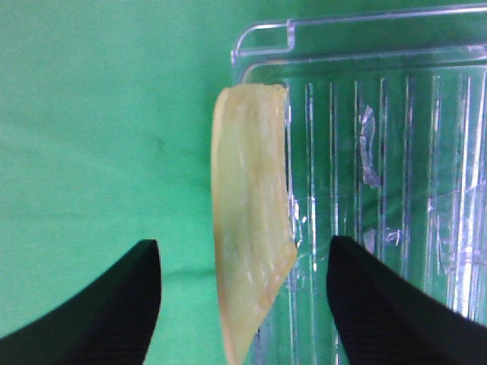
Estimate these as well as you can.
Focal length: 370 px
From the fingertips, the distance to the yellow square cheese slice at (251, 191) comes to 2.8 cm.
